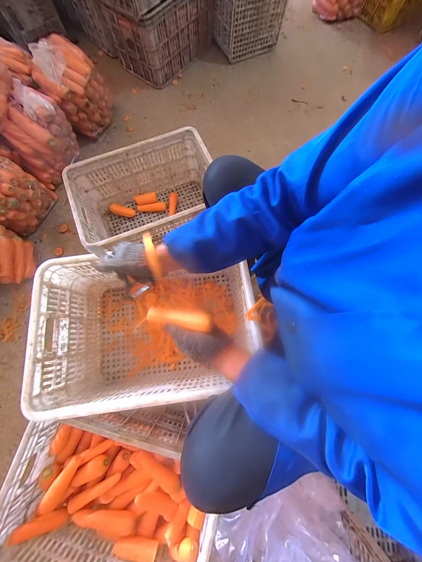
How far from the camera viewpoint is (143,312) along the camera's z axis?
838mm

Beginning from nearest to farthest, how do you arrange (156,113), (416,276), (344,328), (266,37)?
(416,276) → (344,328) → (156,113) → (266,37)

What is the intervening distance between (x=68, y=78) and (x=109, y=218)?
0.620 meters

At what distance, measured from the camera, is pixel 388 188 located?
0.143 metres

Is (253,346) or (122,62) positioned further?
(122,62)

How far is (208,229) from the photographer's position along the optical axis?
338 mm

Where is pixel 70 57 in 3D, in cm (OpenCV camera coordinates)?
(-62.6, -99.7, 87.8)

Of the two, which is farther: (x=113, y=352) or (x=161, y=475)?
(x=113, y=352)

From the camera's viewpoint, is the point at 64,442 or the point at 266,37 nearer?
the point at 64,442

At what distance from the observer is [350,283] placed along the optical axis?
7.33 inches

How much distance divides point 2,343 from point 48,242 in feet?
1.602

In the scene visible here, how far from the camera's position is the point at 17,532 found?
1.741 feet

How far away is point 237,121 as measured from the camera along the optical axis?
117.0 centimetres

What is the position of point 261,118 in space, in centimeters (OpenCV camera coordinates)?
(30.1, -96.5, 117.3)

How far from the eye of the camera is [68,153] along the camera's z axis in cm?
101.4

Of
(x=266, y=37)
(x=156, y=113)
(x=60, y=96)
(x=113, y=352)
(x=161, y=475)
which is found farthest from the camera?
(x=266, y=37)

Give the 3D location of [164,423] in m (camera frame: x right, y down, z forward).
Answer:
(-0.153, 0.464, 0.644)

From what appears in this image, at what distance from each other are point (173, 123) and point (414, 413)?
57.75 inches

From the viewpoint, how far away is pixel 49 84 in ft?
2.835

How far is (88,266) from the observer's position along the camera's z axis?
2.085 ft

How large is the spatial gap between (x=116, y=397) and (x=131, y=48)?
182.2 centimetres

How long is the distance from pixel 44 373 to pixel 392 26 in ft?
8.767

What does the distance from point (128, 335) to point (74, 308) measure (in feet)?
0.745
